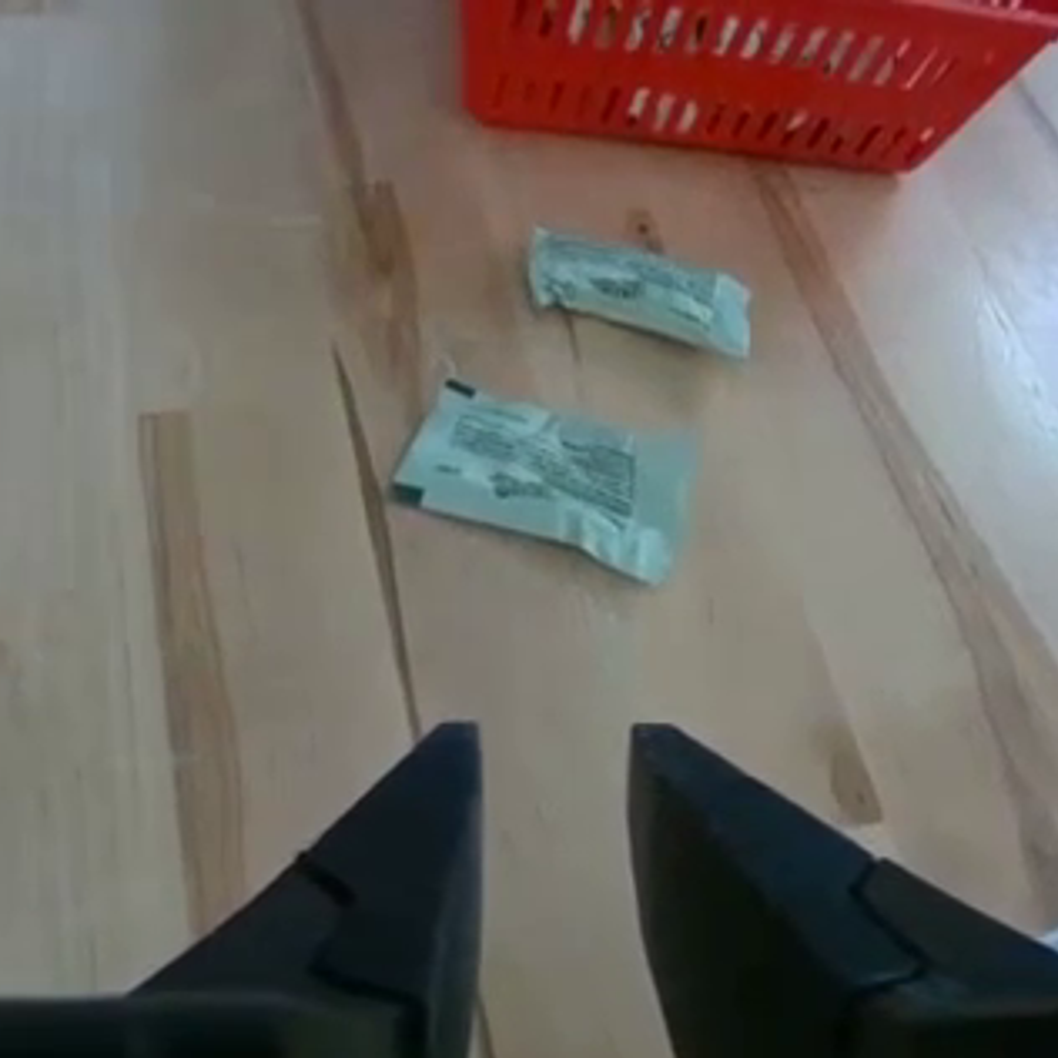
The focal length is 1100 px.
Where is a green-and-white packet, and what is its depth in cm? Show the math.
Pixel: (517, 467)
Opposite edges: (422, 428), (686, 516)
Apparent size = √((686 - 422)² + (516 - 428)²) = 278 px
Actual size ≈ 5.9 cm
Depth = focal length × actual size / apparent size = 1100 × 5.9 / 278 = 23.3 cm
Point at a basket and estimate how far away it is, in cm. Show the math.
Pixel: (811, 82)
Opposite edges: (463, 85), (1002, 85)
Apparent size = 1002 - 463 = 539 px
Actual size ≈ 13.1 cm
Depth = focal length × actual size / apparent size = 1100 × 13.1 / 539 = 26.7 cm
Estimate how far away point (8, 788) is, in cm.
18.7
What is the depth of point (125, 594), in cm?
20.7
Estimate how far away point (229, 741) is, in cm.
19.7
